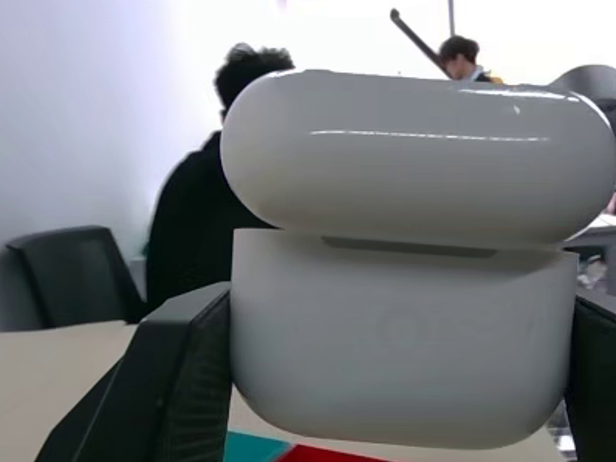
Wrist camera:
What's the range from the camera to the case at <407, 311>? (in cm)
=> 8.4 cm
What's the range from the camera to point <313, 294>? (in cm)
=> 8.6 cm
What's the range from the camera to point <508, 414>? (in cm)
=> 8.3 cm
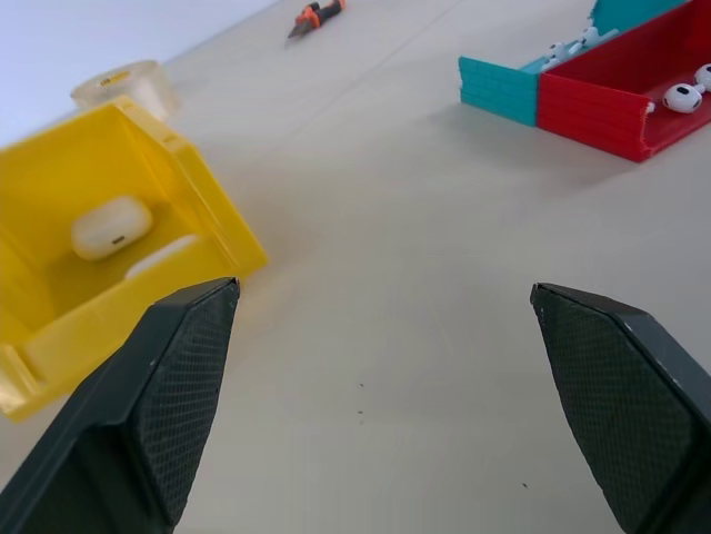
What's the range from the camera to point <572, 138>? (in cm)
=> 27.8 cm
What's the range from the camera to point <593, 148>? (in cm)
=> 26.8 cm
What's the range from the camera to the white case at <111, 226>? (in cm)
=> 28.7 cm
